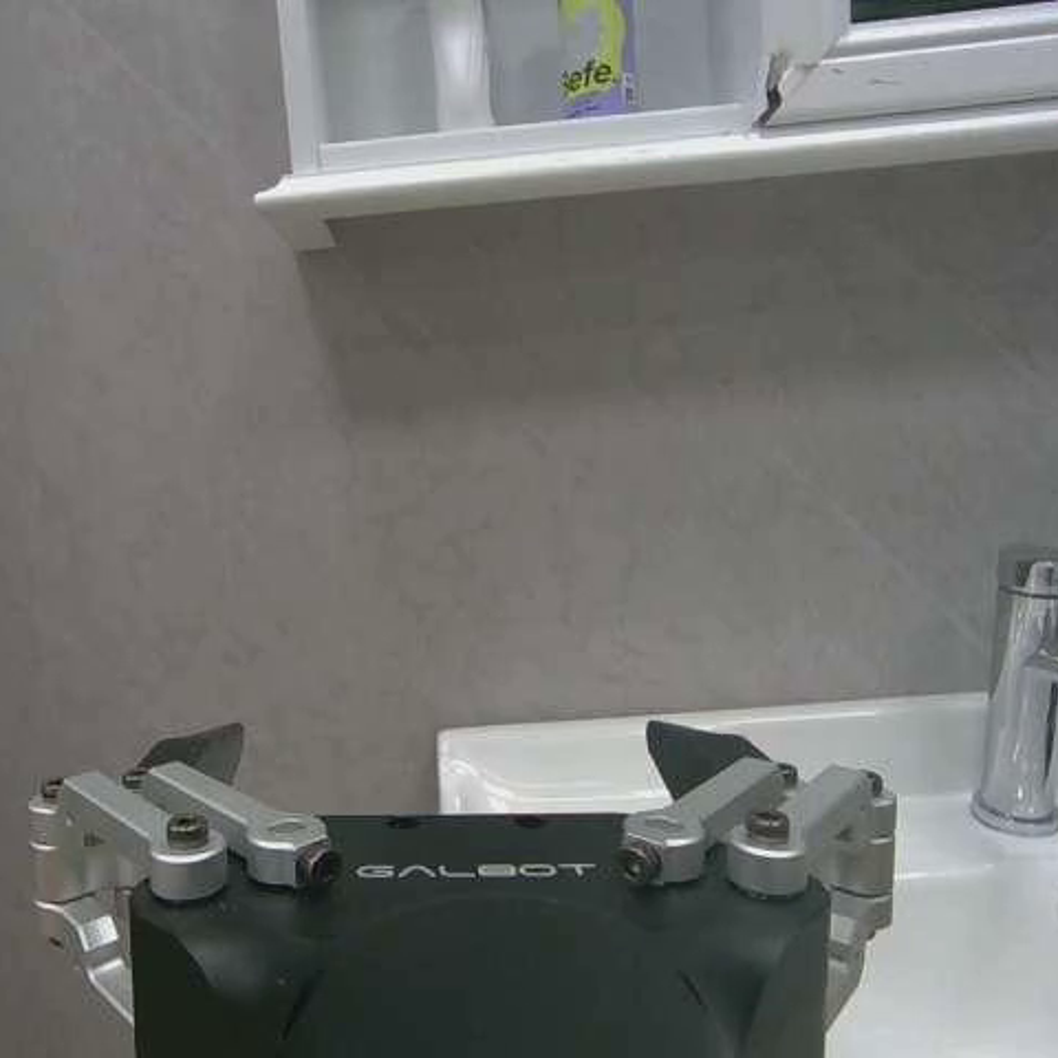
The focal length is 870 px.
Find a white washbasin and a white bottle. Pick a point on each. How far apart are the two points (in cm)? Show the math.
White washbasin: at (979, 970), depth ≈ 54.2 cm
White bottle: at (455, 115), depth ≈ 54.3 cm
Difference across the image ≈ 63.3 cm
Depth difference = 54.3 − 54.2 = 0.1 cm
Total distance = √(difference across the image² + depth difference²) = √(63.3² + 0.1²) = 63.3 cm
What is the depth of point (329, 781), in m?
0.691
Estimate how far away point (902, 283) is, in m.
0.611
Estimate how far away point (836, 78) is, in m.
0.489
